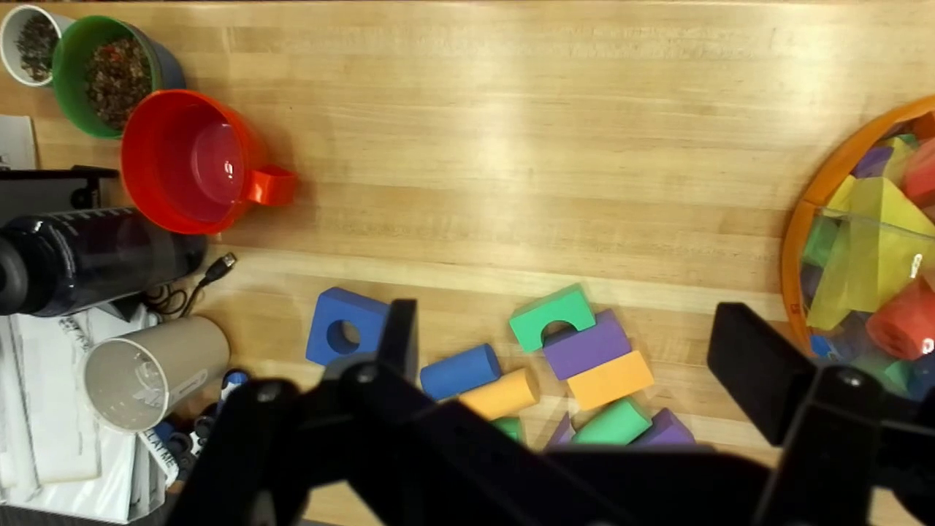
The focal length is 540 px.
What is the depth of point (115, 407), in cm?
57.3
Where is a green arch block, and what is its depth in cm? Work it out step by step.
Pixel: (552, 315)
Endpoints: (514, 334), (588, 302)
Apparent size = sqrt((588 - 514)^2 + (334 - 302)^2) = 81 px
True size ≈ 7.8 cm
Depth = focal length * true size / apparent size = 540 * 7.8 / 81 = 52.0 cm
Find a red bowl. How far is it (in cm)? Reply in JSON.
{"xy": [183, 161], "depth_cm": 58.2}
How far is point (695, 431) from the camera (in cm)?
54.7
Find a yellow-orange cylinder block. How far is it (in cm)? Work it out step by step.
Pixel: (504, 395)
Endpoints: (493, 382), (508, 416)
Apparent size = sqrt((508 - 493)^2 + (416 - 382)^2) = 37 px
True size ≈ 3.6 cm
Depth = focal length * true size / apparent size = 540 * 3.6 / 37 = 52.5 cm
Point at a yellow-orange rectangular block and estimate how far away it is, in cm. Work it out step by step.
Pixel: (611, 380)
Endpoints: (574, 397), (648, 365)
Apparent size = sqrt((648 - 574)^2 + (397 - 365)^2) = 81 px
True size ≈ 7.6 cm
Depth = focal length * true size / apparent size = 540 * 7.6 / 81 = 50.7 cm
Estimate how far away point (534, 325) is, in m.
0.520
